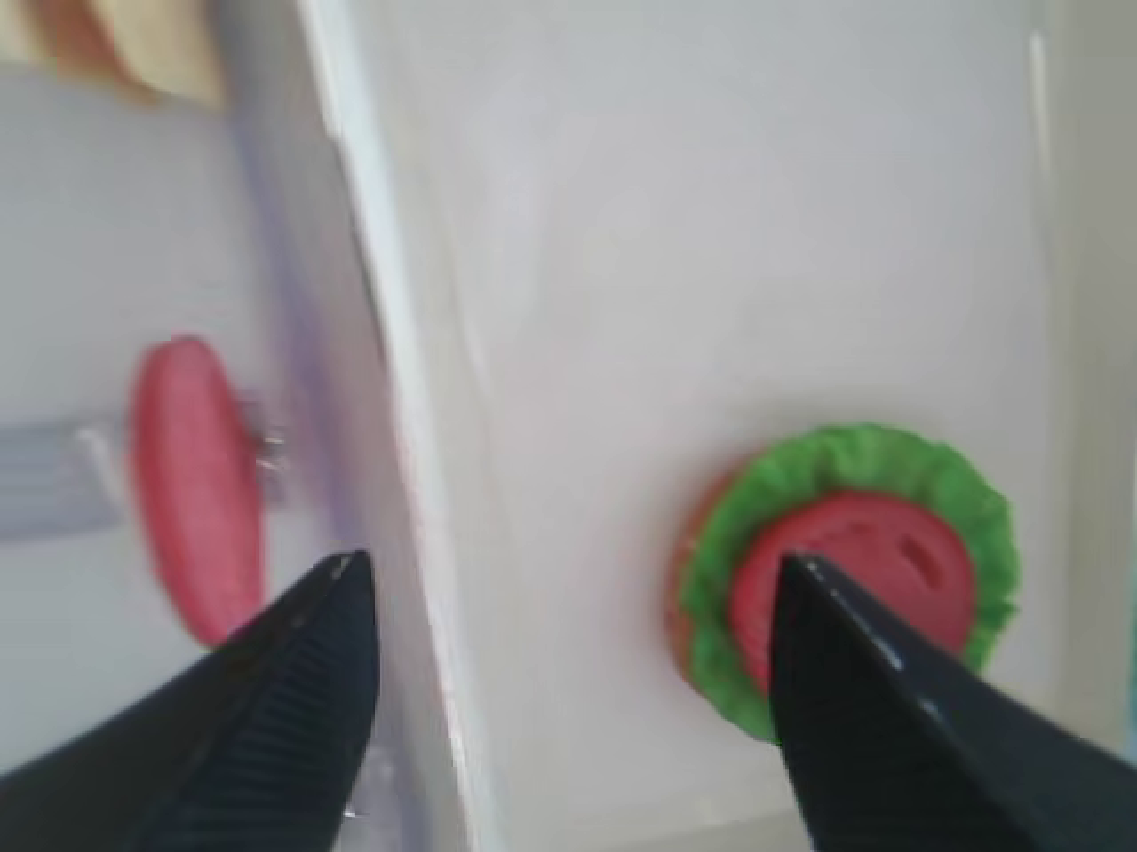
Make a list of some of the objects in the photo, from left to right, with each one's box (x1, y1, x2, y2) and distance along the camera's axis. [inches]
- white plastic box: [0, 0, 425, 852]; 9.8 in
- toy bread slice: [89, 0, 226, 108]; 7.0 in
- red toy tomato slice: [131, 337, 265, 646]; 7.8 in
- white plastic box: [302, 0, 1137, 852]; 10.9 in
- brown toy bun: [664, 462, 746, 685]; 11.5 in
- red toy tomato slice: [728, 492, 977, 692]; 11.3 in

